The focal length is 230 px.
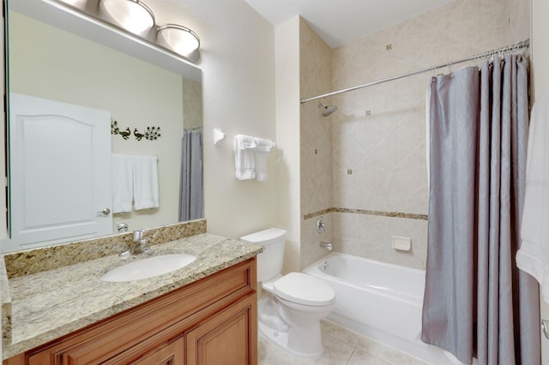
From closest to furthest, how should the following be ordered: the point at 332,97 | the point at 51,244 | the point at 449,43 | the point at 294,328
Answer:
the point at 51,244 < the point at 294,328 < the point at 449,43 < the point at 332,97

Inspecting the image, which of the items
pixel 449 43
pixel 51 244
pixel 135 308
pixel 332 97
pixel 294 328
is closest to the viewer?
pixel 135 308

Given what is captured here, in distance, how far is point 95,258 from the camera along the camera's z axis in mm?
1078

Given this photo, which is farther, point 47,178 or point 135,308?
point 47,178

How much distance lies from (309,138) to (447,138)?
104cm

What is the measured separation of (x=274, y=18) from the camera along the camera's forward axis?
2045 mm

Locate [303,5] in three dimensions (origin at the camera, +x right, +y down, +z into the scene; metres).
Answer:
(0.23, -1.45, 1.88)

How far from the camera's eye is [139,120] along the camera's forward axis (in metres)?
1.29

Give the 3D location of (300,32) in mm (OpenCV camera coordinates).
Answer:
(229, -1320, 2023)

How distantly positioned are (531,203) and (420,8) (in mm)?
1962

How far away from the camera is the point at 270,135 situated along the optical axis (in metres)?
2.09

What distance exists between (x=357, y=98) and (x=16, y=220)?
8.42 feet

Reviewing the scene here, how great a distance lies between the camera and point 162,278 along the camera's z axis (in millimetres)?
865

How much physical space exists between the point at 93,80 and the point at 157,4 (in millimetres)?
602

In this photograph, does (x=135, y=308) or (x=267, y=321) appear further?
(x=267, y=321)

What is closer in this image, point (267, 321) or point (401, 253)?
point (267, 321)

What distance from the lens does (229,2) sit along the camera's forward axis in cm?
172

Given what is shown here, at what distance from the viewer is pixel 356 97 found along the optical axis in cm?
236

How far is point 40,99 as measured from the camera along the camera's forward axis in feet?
3.15

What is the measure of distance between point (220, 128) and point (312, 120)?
37.7 inches

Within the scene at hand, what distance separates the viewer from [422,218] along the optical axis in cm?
205

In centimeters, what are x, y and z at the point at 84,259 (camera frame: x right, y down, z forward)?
(-86, 35, 105)

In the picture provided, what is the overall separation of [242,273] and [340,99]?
6.79 feet
